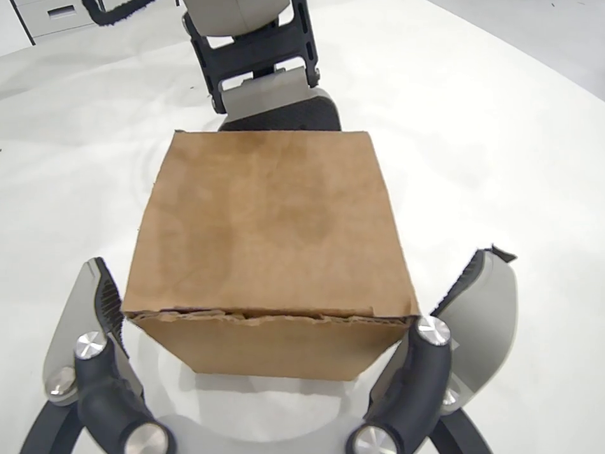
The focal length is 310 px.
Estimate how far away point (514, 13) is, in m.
1.992
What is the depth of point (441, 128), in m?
0.242
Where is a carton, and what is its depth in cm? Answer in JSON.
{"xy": [265, 222], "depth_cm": 9.4}
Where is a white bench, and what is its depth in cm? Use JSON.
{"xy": [514, 138], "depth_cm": 23.3}
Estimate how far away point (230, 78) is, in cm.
13.4
